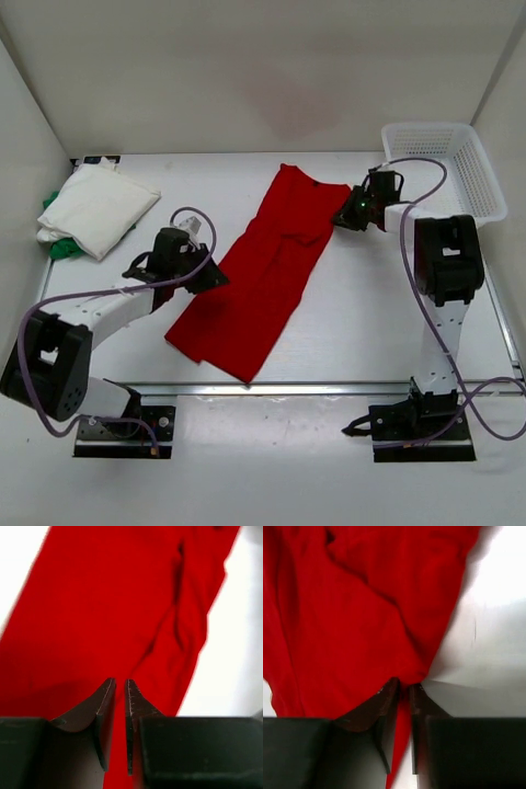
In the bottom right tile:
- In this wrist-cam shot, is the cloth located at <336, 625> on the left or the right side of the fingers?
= left
